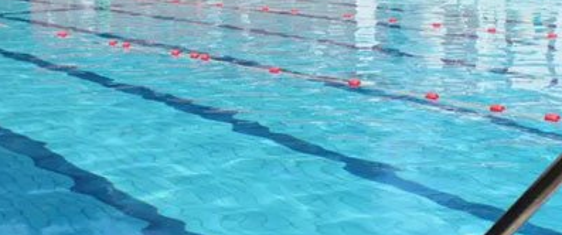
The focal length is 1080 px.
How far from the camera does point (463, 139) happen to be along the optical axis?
8.01m

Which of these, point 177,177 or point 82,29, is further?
point 82,29

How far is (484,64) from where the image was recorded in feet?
37.3

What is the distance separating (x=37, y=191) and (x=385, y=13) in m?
10.5

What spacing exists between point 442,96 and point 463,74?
4.19 feet

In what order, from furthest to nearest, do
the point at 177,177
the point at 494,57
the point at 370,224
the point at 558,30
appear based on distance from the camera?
the point at 558,30 > the point at 494,57 > the point at 177,177 > the point at 370,224

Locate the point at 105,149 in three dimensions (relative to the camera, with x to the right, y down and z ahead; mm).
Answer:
(-1296, 235, 7982)

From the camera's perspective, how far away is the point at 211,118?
8999 mm

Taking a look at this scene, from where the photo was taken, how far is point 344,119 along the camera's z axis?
8786 mm

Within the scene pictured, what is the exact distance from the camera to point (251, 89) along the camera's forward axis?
10.3 meters

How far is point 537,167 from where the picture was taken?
7180mm

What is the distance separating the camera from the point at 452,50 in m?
12.5

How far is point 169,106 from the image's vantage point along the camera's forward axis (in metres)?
9.53

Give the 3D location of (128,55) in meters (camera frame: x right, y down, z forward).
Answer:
(-1.79, -0.72, 12.64)

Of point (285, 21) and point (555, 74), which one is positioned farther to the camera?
point (285, 21)

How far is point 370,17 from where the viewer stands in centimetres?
1611

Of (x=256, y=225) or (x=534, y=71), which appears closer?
(x=256, y=225)

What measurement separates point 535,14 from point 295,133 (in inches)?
336

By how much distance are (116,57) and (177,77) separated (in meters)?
1.71

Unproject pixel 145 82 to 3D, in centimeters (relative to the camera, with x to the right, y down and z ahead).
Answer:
(-136, -35, 1077)

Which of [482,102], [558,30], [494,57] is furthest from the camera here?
[558,30]

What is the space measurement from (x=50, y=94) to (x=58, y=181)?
3365mm

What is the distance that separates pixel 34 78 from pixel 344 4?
7994 millimetres
